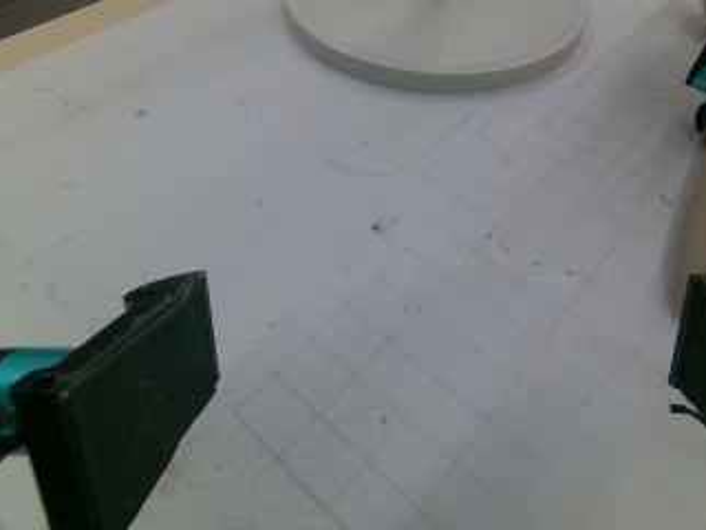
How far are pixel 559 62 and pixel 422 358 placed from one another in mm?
219

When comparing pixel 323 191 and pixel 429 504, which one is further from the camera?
pixel 323 191

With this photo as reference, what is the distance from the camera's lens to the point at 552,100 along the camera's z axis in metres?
0.273

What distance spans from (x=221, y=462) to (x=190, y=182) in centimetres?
13.7

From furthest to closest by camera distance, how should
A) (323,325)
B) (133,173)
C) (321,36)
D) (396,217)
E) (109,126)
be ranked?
(321,36) → (109,126) → (133,173) → (396,217) → (323,325)

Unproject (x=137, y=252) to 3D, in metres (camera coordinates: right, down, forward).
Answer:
(-0.094, -0.005, 0.220)

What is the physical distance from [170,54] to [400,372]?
9.89 inches

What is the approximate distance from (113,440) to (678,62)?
14.43 inches

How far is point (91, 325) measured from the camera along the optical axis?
0.655 ft

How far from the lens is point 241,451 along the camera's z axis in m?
0.169

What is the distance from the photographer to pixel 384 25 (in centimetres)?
30.2

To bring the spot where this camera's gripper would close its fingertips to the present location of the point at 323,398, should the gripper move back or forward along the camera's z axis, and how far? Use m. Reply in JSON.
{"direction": "forward", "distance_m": 0.066}

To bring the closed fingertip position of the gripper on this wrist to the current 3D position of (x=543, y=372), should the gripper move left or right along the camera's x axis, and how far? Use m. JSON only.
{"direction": "right", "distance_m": 0.054}

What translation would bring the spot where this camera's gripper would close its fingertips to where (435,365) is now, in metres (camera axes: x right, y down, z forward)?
(0.012, 0.031, 0.071)

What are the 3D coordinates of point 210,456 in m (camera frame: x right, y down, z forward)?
(-0.048, 0.065, 0.168)

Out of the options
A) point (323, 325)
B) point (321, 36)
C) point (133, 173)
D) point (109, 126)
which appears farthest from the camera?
point (321, 36)

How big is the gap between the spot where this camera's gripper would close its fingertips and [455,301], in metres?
0.090

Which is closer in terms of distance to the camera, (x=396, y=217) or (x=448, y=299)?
(x=448, y=299)

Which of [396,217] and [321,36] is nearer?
[396,217]

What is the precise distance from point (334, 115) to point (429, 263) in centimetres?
11.1

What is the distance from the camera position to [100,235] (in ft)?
0.746

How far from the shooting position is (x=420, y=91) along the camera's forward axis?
0.917 ft

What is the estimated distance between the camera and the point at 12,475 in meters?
0.168

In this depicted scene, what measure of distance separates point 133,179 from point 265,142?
0.068 metres

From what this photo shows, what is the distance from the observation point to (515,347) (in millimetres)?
185

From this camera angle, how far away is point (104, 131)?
26.9cm

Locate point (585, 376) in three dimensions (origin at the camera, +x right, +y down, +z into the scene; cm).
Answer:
(9.0, 4.3, 17.7)
